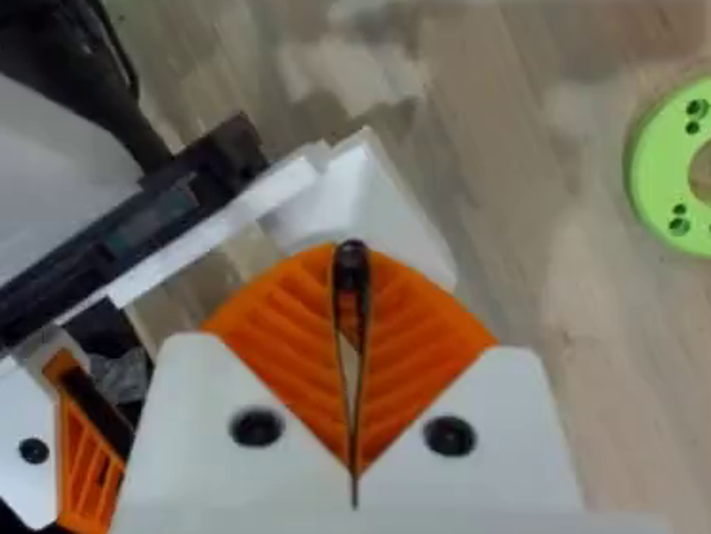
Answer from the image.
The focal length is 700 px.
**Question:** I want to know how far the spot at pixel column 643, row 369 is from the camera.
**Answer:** 42.0 centimeters

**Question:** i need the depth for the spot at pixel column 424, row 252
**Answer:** 20.8 centimeters

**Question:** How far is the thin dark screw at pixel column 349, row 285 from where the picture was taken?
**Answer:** 19.0 centimeters

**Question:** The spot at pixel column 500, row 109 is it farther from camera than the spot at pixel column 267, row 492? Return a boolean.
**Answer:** true

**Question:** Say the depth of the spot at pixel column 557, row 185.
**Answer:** 38.9 centimeters

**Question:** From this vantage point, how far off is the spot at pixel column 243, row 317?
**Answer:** 17.7 centimeters

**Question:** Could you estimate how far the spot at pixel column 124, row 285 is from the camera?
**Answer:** 19.8 centimeters

